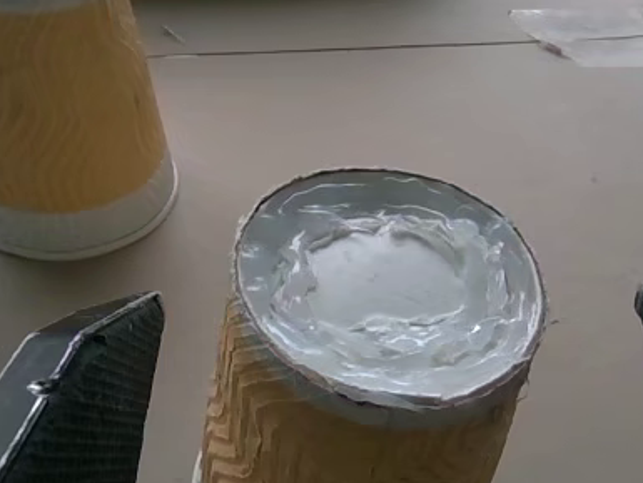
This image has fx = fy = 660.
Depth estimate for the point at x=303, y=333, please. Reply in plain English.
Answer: The distance between the lens and the point at x=303, y=333 is 10.7 cm.
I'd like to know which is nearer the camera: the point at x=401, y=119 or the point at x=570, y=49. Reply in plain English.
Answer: Weighing the point at x=401, y=119 against the point at x=570, y=49 for camera distance, the nearer is the point at x=401, y=119.
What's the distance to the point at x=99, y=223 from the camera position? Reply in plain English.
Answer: The point at x=99, y=223 is at a depth of 21.1 cm.
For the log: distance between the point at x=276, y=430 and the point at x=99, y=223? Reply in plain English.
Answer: The estimated distance from the point at x=99, y=223 to the point at x=276, y=430 is 12.2 cm.
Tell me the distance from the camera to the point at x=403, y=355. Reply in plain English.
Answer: In camera coordinates, the point at x=403, y=355 has a depth of 10.6 cm.
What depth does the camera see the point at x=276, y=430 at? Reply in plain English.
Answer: The camera is separated from the point at x=276, y=430 by 11.3 cm.
